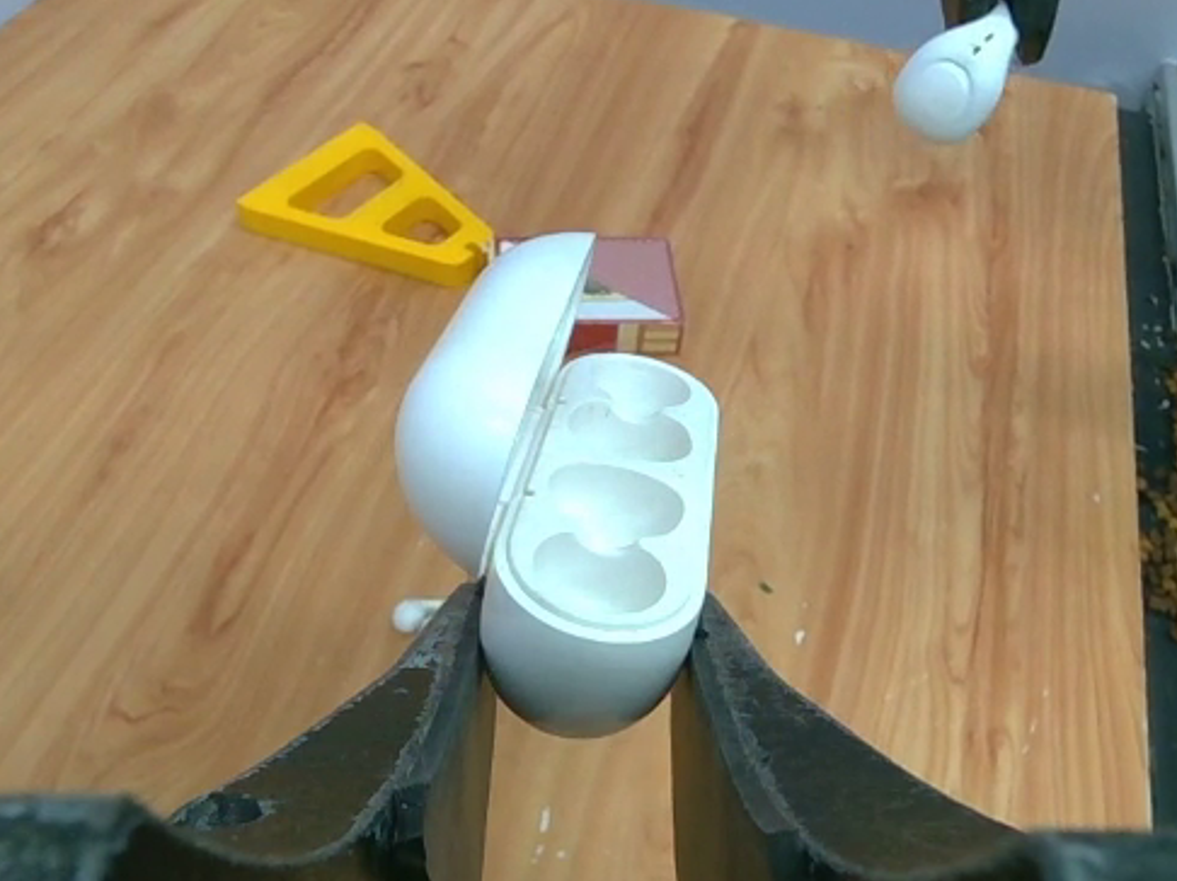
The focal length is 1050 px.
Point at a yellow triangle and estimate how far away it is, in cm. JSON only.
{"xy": [364, 202], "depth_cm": 57.0}
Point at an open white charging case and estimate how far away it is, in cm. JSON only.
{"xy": [599, 526], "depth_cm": 12.3}
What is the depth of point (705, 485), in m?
0.13
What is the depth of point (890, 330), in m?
0.54
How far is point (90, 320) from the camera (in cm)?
50.7
